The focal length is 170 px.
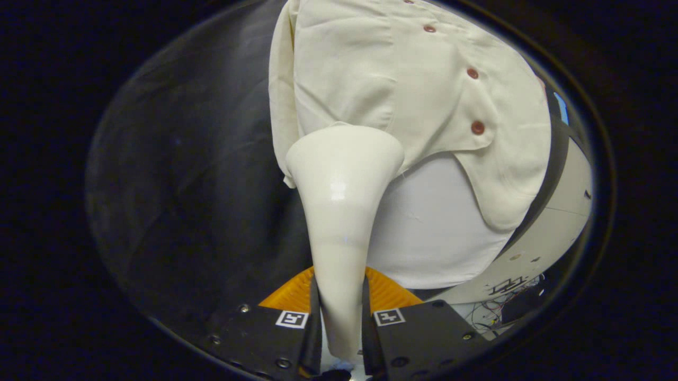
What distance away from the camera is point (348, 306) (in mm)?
93

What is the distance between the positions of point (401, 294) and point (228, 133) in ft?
1.559

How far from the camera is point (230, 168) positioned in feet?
1.148

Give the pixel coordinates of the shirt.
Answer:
(392, 79)

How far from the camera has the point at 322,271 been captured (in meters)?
0.102

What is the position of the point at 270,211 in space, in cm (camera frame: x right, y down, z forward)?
(-15.6, 4.3, 33.7)

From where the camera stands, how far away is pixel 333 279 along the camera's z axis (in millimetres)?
98

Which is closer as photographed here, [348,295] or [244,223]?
[348,295]

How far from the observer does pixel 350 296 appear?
0.096 m

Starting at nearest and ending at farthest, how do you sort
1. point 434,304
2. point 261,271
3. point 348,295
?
point 434,304
point 348,295
point 261,271

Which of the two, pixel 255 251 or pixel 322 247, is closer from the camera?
pixel 322 247

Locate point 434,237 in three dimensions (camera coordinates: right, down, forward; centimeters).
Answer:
(11.2, 6.2, 18.4)

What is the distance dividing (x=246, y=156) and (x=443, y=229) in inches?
16.75

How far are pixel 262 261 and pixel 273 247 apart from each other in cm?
5.6

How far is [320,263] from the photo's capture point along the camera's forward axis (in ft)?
0.340

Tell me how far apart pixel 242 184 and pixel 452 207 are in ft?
1.337

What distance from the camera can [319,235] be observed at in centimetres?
10.5

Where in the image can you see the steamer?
[341,201]

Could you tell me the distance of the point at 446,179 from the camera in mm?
160
